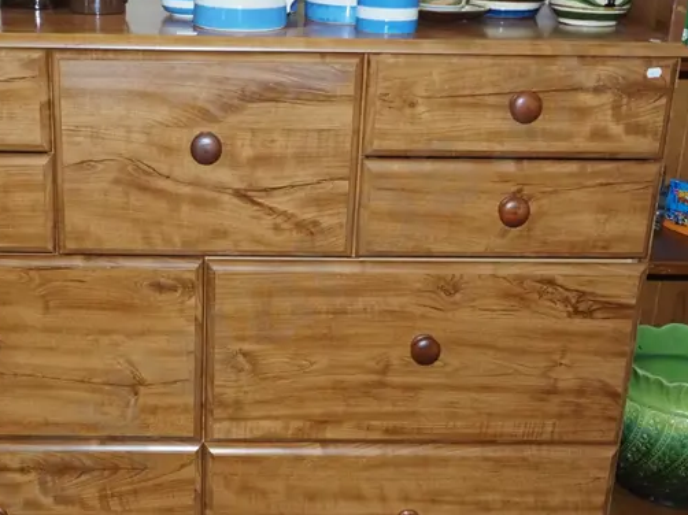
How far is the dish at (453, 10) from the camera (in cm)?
166.1
